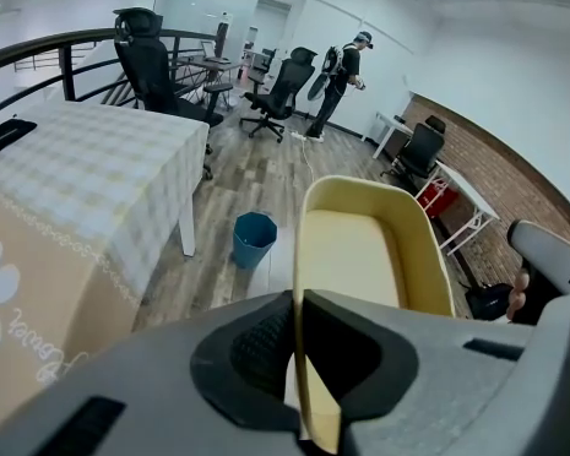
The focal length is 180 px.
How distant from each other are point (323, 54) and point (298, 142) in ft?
6.46

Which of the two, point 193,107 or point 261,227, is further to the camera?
point 193,107

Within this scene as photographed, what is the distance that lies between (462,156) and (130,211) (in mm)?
3318

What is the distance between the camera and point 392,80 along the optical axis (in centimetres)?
262.3

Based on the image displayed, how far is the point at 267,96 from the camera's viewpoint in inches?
75.29

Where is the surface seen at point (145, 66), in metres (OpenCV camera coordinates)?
(-0.748, -0.800, 0.613)

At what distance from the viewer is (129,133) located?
0.39 metres

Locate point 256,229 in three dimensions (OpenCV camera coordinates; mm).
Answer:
(-166, 12, 1093)

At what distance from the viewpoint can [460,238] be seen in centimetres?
183.7

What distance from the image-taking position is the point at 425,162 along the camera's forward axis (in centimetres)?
230.2

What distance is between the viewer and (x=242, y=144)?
1.97 meters

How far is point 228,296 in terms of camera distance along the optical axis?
0.98m

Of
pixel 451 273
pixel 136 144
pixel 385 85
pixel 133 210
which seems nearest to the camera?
pixel 133 210

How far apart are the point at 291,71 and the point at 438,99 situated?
2.66 metres

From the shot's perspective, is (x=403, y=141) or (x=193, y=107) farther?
(x=403, y=141)

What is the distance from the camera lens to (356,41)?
63.61 inches

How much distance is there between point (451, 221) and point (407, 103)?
269.2 centimetres

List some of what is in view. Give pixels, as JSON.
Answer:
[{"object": "container", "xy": [362, 248]}, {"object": "bin", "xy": [253, 240]}]
